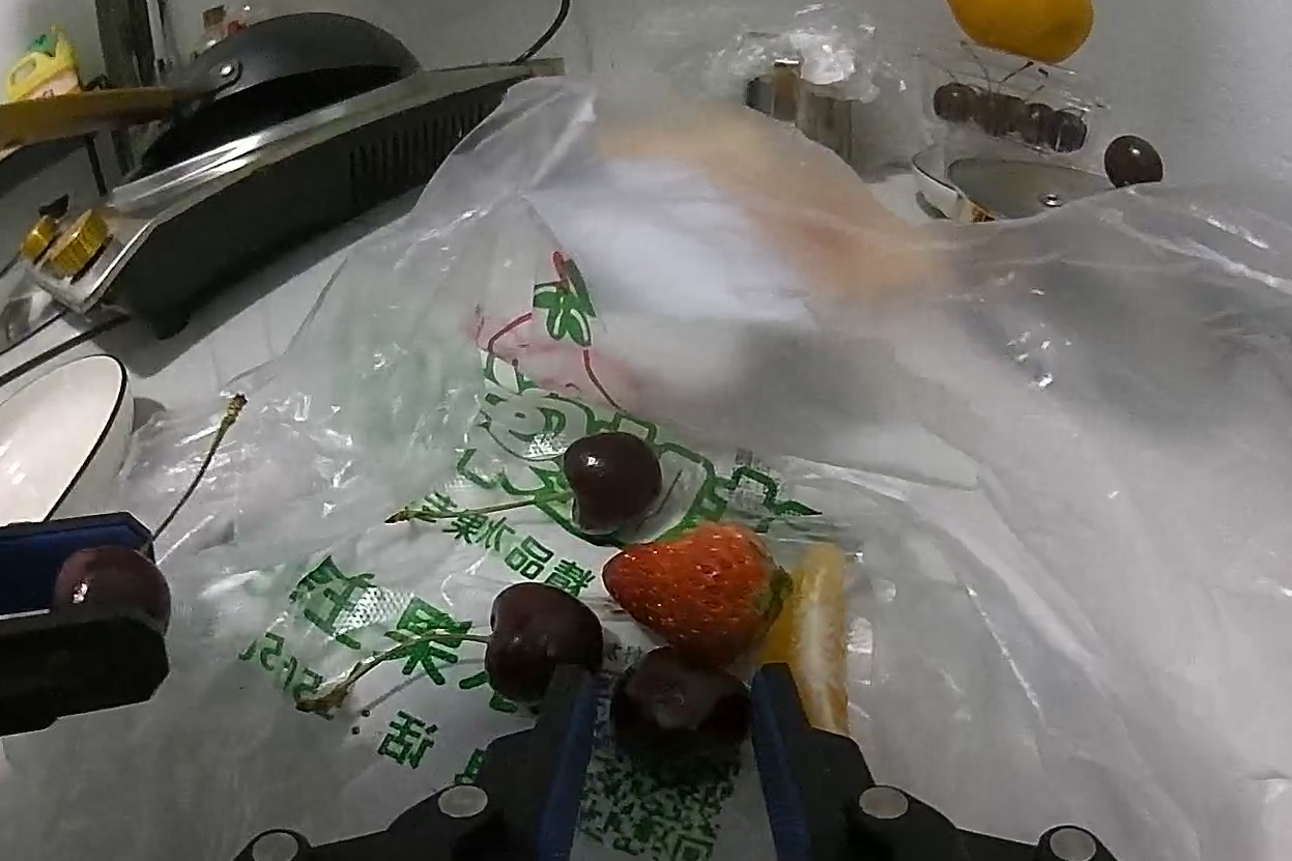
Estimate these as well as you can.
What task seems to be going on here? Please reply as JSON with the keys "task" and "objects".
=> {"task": "picking up or sorting fruit with grippers", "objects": ["cherries", "strawberry", "orange segment", "plastic bag"]}
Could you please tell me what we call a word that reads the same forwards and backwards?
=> A palindrome
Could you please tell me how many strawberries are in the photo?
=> There is one strawberry.
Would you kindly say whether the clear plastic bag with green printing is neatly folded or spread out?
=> The bag is spread out and wrinkled.
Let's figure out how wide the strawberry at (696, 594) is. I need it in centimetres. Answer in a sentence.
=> In reality, the strawberry at (696, 594) is 3.1 centimeters wide.
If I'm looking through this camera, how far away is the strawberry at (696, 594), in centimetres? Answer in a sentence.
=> The z-distance from the camera to the strawberry at (696, 594) is 13.5 centimeters.
